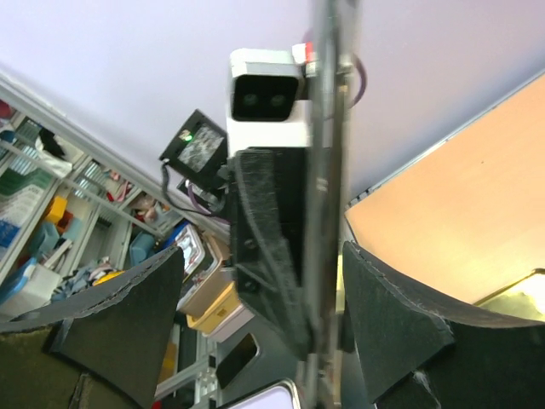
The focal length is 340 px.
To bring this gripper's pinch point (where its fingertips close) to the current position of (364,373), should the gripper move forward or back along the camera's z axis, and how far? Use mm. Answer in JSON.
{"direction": "back", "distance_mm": 35}

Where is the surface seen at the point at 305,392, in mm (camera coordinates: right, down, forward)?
(17, 103, 185)

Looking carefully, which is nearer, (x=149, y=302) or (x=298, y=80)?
(x=149, y=302)

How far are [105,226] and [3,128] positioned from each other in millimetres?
937

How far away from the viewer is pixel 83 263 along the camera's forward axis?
2.271 m

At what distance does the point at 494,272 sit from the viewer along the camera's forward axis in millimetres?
589

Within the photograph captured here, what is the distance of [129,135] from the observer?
28.88 inches

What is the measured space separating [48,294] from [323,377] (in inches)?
82.00

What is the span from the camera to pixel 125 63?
63.9cm

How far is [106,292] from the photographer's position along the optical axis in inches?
3.56

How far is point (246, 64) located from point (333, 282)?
5.19 inches

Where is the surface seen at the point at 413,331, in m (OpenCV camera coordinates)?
(0.031, 0.027, 0.074)

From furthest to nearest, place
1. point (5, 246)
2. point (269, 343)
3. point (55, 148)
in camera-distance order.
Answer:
point (55, 148)
point (5, 246)
point (269, 343)

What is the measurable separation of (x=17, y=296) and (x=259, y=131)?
2066 mm

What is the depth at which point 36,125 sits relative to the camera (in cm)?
205.1

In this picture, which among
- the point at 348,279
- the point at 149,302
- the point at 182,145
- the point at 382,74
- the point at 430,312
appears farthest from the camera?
the point at 382,74

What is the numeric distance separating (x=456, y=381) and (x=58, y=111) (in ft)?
2.658

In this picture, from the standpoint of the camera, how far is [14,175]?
219.0cm

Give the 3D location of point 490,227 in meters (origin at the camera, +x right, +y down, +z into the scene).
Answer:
(0.412, 0.038, 0.634)

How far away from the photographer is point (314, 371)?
17.4cm

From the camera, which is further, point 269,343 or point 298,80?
point 269,343

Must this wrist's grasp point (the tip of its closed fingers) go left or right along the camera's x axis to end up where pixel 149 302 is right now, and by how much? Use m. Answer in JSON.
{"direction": "left", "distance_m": 0.034}

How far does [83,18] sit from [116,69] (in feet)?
0.307

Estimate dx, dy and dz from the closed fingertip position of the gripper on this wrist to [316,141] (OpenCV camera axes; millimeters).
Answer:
(24, -48, 1)

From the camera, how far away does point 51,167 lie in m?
2.098

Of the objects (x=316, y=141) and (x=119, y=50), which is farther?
(x=119, y=50)

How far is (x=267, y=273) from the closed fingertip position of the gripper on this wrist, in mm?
54
